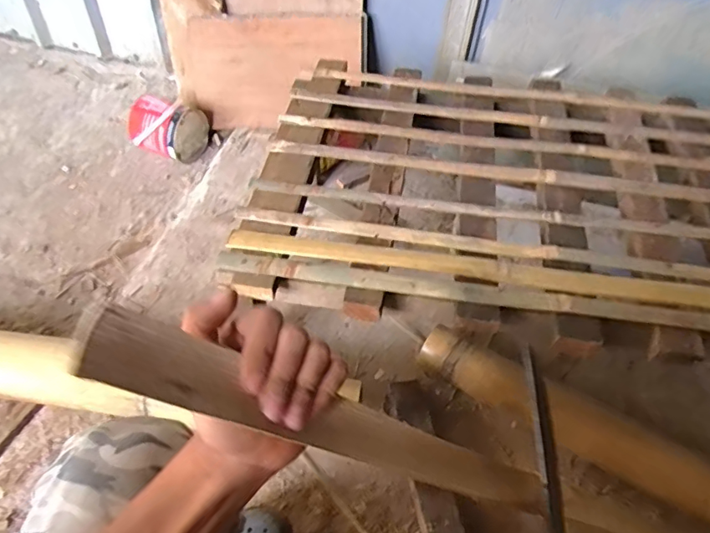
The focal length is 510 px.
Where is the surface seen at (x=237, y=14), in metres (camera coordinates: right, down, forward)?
(-0.327, -0.694, 1.408)

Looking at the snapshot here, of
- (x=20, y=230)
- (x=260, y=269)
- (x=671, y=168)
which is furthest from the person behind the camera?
(x=20, y=230)

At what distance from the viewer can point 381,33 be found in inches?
57.07

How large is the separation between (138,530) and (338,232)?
0.560m

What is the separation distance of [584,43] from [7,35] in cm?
195.5

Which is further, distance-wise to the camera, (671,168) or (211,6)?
(211,6)

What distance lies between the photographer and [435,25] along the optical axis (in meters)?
1.482

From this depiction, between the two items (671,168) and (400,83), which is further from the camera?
(400,83)

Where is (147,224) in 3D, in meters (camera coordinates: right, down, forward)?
(-0.544, -0.108, 1.320)

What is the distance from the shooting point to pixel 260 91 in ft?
4.798

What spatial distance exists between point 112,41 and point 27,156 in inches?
29.40

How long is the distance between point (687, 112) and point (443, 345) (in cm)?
66.4

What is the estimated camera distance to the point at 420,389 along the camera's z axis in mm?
956

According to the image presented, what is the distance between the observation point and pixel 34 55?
179.5cm

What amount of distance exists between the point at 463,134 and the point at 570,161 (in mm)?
202

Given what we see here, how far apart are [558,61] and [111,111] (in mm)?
1318

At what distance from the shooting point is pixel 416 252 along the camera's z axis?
0.796m

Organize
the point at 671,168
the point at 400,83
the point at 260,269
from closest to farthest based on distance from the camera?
the point at 260,269, the point at 671,168, the point at 400,83

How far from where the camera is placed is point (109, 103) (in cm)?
167.9

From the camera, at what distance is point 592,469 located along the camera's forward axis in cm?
89.1

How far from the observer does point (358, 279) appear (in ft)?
2.523

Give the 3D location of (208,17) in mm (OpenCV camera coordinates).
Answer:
(-392, -665, 1361)

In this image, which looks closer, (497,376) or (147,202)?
(497,376)
